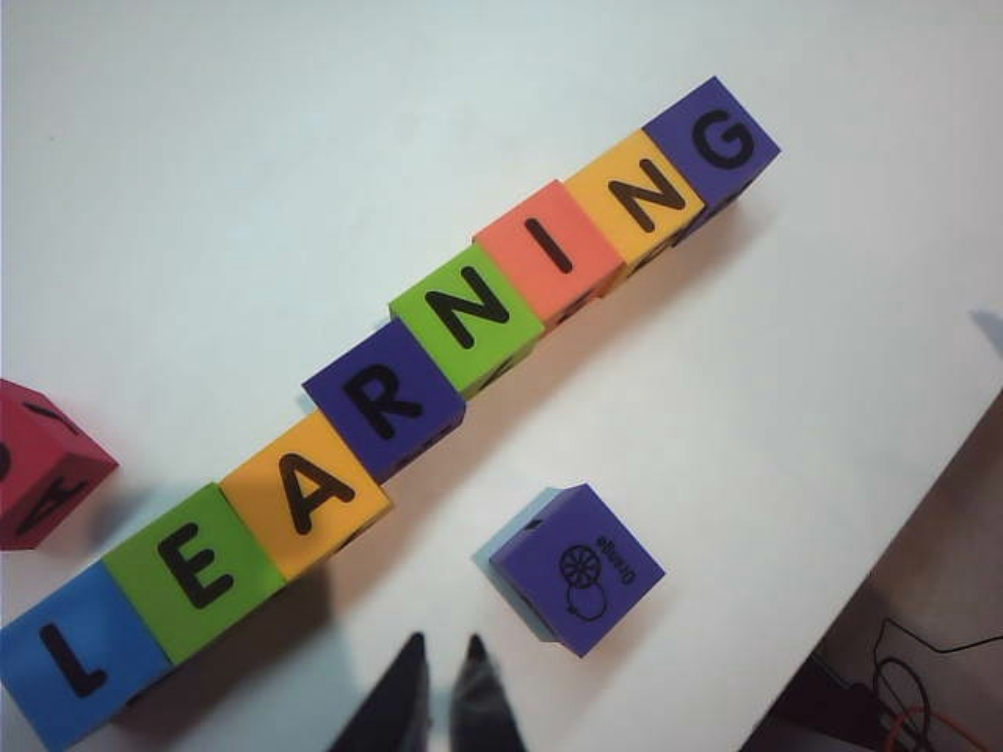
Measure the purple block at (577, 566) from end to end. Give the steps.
True size ≈ 5.3 cm
Opposite edges: (535, 519), (622, 616)
Apparent size = √((622 - 535)² + (616 - 519)²) = 130 px
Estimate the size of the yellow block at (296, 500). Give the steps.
True size ≈ 4.8 cm
Opposite edges: (254, 533), (354, 458)
Apparent size = √((354 - 254)² + (533 - 458)²) = 125 px
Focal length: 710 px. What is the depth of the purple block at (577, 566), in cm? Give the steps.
Distance from the camera = focal length · true size / apparent size = 710 · 5.3 / 130 = 28.9 cm
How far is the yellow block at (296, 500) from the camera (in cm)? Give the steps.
Distance from the camera = focal length · true size / apparent size = 710 · 4.8 / 125 = 27.3 cm
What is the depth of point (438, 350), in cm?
30.9
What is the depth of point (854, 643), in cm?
111.6
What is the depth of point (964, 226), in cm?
41.4
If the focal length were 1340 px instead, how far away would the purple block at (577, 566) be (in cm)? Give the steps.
Distance from the camera = focal length · true size / apparent size = 1340 · 5.3 / 130 = 54.6 cm
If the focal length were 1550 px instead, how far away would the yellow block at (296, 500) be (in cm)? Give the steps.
Distance from the camera = focal length · true size / apparent size = 1550 · 4.8 / 125 = 59.5 cm
